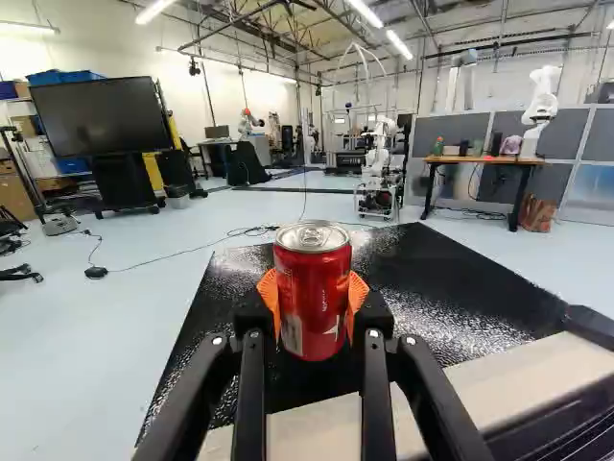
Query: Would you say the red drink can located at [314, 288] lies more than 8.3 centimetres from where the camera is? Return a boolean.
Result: true
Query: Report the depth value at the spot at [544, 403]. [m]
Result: The depth is 0.176 metres.
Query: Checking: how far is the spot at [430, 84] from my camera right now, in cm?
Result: 666.0 centimetres, roughly.
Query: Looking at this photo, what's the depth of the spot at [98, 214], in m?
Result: 3.506 metres, roughly.
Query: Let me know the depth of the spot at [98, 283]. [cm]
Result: Somewhere near 180.7 centimetres.
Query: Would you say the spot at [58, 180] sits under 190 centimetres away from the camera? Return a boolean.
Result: false
